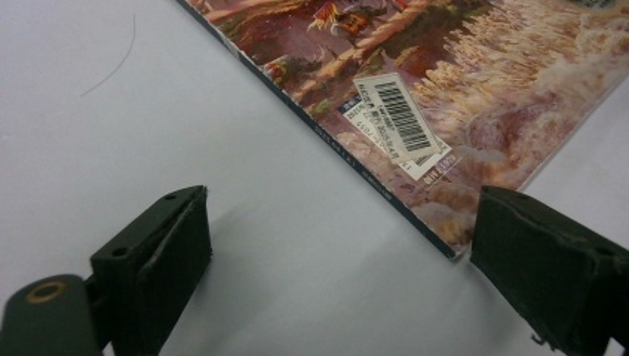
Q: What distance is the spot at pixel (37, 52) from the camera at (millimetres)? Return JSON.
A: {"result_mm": 136}
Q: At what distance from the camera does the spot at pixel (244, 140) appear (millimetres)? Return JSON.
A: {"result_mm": 120}
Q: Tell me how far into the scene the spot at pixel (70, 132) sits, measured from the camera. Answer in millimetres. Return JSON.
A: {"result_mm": 118}
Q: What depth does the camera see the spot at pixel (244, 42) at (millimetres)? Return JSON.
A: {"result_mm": 135}
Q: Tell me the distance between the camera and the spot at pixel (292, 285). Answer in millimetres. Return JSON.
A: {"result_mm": 96}
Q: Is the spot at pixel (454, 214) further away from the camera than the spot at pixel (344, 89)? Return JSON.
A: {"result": false}
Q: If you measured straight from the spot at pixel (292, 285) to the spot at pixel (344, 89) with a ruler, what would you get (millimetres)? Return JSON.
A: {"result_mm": 74}
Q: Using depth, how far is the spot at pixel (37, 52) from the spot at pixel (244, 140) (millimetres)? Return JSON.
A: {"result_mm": 101}
